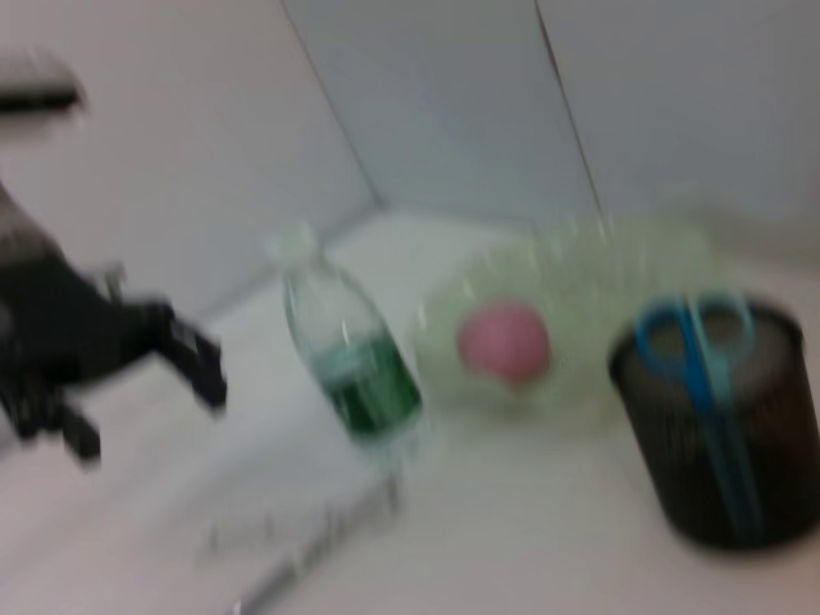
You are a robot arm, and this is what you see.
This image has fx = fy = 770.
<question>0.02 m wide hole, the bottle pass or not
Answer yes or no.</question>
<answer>No.</answer>
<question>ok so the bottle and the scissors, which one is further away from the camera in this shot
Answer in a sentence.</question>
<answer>Of the bottle and the scissors, the camera is farther from the bottle.</answer>
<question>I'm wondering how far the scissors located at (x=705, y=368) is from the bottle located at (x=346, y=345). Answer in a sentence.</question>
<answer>In the real scene, the bottle located at (x=346, y=345) and the scissors located at (x=705, y=368) are separated by 0.217 m, point to point.</answer>
